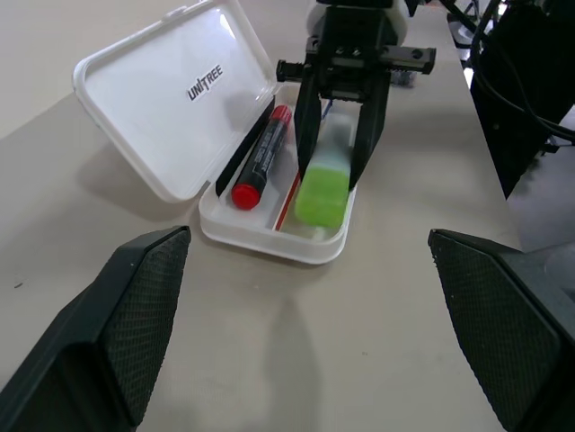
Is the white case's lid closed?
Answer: No, the lid is open.
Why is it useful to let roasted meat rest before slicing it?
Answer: Resting helps the meat keep more of its juices when it is cut.
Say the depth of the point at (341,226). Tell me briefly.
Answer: Close to 20.5 centimetres.
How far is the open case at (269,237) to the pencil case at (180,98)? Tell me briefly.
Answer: Straight line: 9.9 centimetres.
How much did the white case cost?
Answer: I can't tell its price from the photo.
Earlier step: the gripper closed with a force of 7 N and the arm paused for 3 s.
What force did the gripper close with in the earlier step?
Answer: 7 N
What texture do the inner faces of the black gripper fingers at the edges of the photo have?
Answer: A fine mesh-like texture
